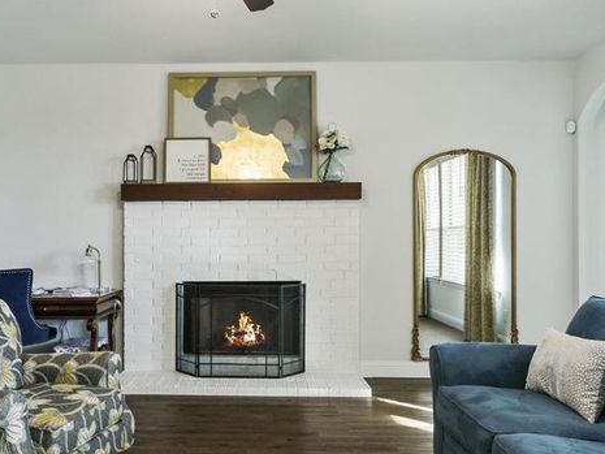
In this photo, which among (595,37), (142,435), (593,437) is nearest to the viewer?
(593,437)

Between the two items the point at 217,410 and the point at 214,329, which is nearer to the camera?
the point at 217,410

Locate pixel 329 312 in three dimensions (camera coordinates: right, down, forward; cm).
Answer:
(22, 73, 464)

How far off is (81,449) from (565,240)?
4170mm

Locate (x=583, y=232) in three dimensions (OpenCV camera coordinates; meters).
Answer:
(2.29, 0.05, 4.76)

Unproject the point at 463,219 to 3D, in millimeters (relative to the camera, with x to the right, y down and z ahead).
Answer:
(1356, -60, 4834)

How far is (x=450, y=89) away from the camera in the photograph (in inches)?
191

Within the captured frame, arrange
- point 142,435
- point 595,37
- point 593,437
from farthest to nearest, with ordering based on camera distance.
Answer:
point 595,37
point 142,435
point 593,437

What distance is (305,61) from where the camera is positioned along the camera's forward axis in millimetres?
4694

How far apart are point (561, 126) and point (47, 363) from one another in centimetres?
438

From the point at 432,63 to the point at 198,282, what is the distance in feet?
8.90

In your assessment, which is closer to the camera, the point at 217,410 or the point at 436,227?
the point at 217,410

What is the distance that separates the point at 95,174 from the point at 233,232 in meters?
1.29

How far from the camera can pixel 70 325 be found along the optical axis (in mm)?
4452

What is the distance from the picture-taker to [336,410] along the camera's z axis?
3.77 metres

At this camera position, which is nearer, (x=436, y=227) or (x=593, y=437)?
(x=593, y=437)

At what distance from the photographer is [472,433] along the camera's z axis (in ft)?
7.05

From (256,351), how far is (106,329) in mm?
1297

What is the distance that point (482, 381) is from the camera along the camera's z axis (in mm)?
2637

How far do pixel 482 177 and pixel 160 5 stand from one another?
295 centimetres

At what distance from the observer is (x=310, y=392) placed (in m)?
4.12

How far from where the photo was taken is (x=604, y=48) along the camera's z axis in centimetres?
446

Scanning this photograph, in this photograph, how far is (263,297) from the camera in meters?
4.55
